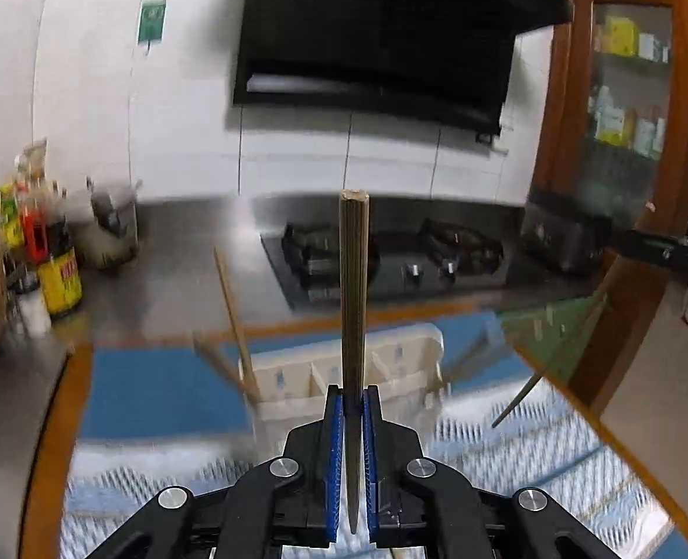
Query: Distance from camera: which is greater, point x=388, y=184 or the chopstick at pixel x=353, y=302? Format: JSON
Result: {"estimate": "point x=388, y=184"}
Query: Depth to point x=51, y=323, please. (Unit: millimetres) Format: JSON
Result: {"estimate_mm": 534}
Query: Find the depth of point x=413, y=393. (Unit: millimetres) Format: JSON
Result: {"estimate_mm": 291}
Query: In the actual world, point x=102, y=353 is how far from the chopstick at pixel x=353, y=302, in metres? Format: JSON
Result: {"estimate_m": 0.514}
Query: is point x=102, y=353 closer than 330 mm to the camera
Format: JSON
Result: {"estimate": false}
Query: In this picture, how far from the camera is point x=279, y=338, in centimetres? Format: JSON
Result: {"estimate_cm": 54.0}
